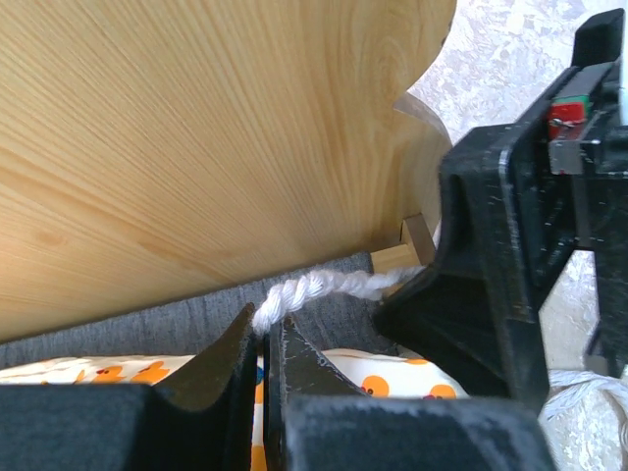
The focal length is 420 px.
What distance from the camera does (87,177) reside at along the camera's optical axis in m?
0.11

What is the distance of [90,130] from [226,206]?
0.06m

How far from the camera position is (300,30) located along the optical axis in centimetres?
7.9

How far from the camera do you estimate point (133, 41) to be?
0.07 m

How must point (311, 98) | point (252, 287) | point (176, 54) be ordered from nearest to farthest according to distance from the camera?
point (176, 54) < point (311, 98) < point (252, 287)

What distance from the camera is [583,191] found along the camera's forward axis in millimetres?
112

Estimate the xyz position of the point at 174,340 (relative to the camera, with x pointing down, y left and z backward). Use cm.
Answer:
(5.7, 7.6, -22.3)

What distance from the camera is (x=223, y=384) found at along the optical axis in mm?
76

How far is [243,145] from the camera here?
4.36 inches

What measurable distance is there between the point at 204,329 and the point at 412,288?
0.12 meters

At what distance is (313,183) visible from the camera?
14.2 centimetres

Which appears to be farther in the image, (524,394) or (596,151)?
(524,394)

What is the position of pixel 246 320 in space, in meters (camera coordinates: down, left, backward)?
(0.024, 0.020, -0.121)

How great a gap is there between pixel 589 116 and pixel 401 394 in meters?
0.10

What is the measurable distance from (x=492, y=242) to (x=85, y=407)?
9.8cm

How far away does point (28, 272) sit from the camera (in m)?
0.16

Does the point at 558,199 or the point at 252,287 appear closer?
the point at 558,199

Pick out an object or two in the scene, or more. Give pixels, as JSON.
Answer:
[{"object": "white twisted rope", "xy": [322, 287]}]
